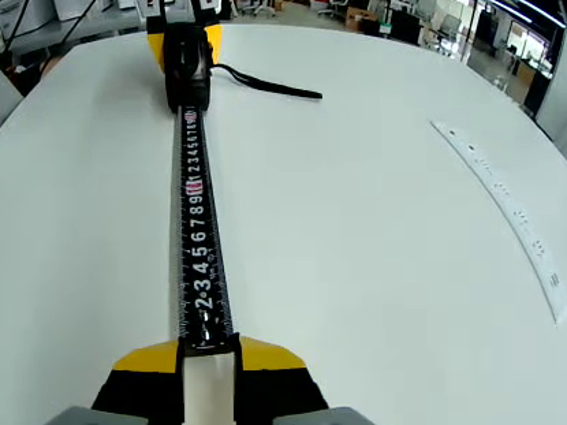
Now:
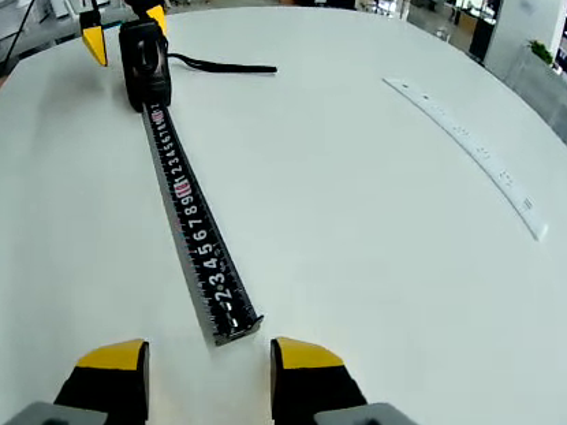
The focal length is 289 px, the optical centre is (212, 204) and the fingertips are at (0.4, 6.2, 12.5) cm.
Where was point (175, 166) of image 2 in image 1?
[194, 164]
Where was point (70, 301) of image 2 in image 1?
[67, 285]
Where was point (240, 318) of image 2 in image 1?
[214, 332]
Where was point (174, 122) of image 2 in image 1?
[206, 126]
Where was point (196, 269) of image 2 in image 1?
[183, 269]
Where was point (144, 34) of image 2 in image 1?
[189, 35]
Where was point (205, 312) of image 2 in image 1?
[179, 315]
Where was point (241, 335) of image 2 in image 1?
[212, 351]
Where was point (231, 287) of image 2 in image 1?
[215, 297]
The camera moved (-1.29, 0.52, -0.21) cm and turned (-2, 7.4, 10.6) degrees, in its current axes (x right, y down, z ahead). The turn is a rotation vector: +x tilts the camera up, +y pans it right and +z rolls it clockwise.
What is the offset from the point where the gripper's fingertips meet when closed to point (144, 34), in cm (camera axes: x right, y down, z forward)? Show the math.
Same point in image 1: (189, 35)
Lens distortion: too large to triangulate
Depth ≈ 23.3 cm
Right of the camera ≈ -6.4 cm
Down from the camera ≈ -16.0 cm
Offset = (right, down, depth) - fingertips = (-6.4, -16.0, 23.3) - (0.4, 6.2, 12.5) = (-6.8, -22.2, 10.8) cm
Between the fingers? no
